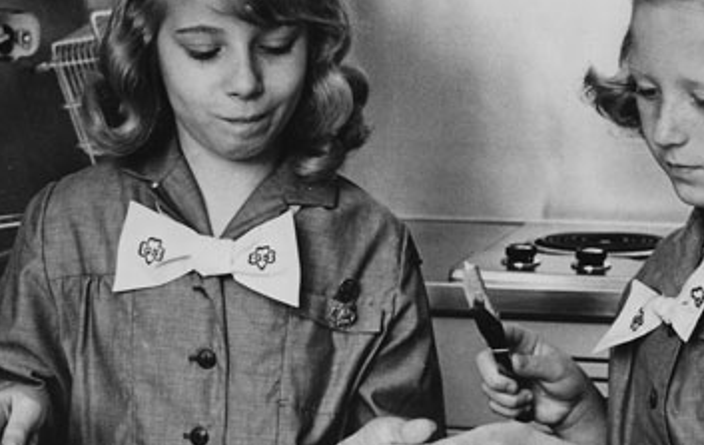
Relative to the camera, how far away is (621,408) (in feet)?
5.42

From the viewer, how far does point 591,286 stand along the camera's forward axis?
2.56 meters

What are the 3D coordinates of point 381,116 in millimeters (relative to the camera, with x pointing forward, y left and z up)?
(3324, -64, 227)

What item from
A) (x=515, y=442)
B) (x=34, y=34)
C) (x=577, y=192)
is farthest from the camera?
(x=577, y=192)

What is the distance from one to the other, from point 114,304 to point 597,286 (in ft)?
3.53

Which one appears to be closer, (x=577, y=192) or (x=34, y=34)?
(x=34, y=34)

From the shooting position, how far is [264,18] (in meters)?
1.65

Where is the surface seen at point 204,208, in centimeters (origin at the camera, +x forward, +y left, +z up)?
(174, 16, 2)

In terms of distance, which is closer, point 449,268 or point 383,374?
point 383,374

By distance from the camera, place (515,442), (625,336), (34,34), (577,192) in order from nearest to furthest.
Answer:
(515,442)
(625,336)
(34,34)
(577,192)

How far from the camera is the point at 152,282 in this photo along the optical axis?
1682 millimetres

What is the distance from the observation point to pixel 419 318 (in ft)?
5.71

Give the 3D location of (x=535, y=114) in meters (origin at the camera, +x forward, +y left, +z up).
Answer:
(3.23, -0.38, 0.23)

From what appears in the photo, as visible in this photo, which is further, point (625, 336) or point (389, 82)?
point (389, 82)

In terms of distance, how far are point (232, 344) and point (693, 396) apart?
0.50m

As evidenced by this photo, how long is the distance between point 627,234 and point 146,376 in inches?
60.0

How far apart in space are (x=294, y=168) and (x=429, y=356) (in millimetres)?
262

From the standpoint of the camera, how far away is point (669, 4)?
149 centimetres

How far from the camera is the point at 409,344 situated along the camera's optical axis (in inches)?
67.7

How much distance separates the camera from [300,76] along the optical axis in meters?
1.67

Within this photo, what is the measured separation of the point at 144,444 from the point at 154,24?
0.46 m

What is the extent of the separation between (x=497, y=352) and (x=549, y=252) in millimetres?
1325

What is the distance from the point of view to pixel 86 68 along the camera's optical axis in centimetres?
280
